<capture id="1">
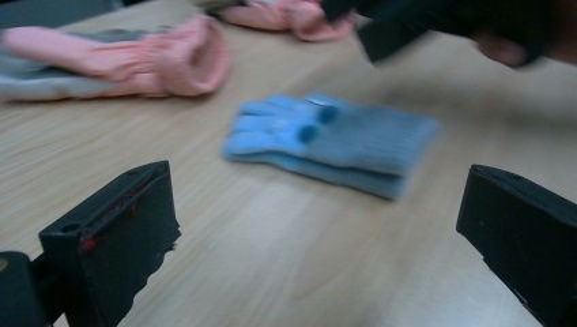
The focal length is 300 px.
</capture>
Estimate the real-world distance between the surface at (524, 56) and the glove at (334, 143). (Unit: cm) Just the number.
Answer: 11.8
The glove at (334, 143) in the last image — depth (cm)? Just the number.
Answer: 18.4
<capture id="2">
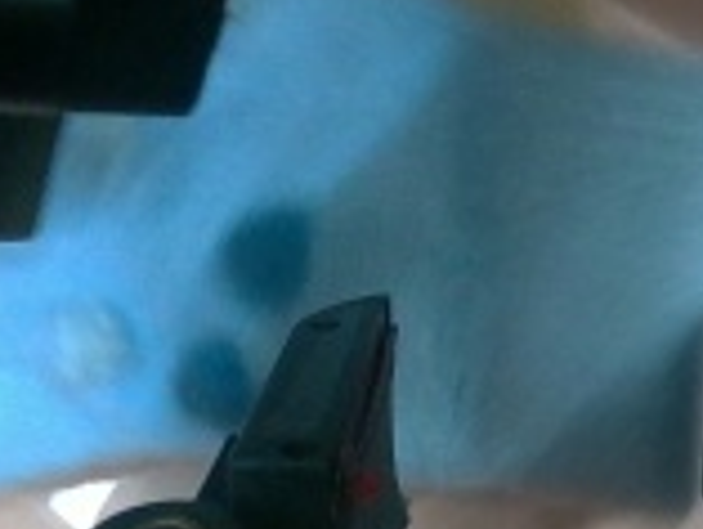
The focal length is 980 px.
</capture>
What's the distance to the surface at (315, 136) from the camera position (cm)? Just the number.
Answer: 14.4
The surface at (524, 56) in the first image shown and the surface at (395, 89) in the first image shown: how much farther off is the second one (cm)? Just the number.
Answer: 10.7
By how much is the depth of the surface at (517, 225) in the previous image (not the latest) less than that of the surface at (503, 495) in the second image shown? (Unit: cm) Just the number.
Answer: 7.3
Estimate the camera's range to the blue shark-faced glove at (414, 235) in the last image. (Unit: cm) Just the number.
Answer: 13.9
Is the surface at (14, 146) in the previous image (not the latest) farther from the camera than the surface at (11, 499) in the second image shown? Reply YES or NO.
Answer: YES.
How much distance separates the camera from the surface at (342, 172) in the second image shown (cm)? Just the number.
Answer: 14.3
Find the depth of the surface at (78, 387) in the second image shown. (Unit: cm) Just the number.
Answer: 14.4
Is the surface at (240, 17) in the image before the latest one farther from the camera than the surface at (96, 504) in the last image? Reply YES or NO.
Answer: YES.
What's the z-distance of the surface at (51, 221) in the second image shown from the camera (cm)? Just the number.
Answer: 14.5
